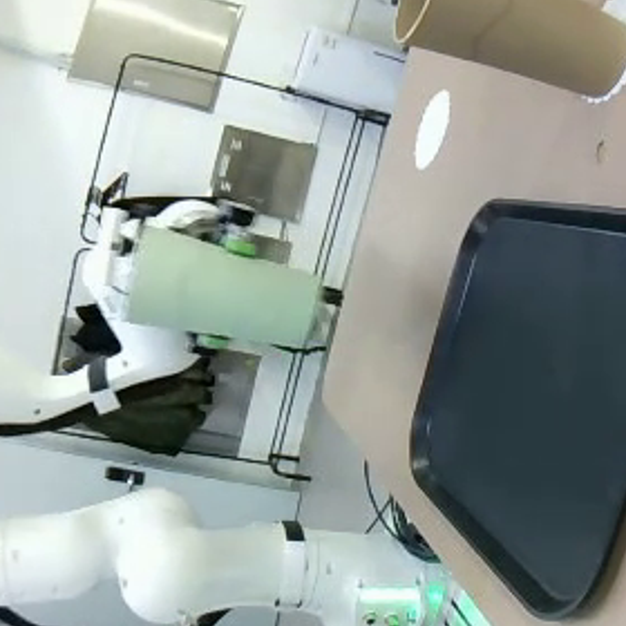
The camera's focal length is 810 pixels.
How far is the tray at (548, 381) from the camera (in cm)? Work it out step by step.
Actual size ≈ 26.5 cm
Opposite edges: (497, 573), (596, 208)
Apparent size = √((596 - 497)² + (573 - 208)²) = 378 px
Distance = focal length · actual size / apparent size = 810 · 26.5 / 378 = 56.8 cm
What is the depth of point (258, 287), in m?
0.68
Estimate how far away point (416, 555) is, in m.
1.02
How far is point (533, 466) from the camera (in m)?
0.57
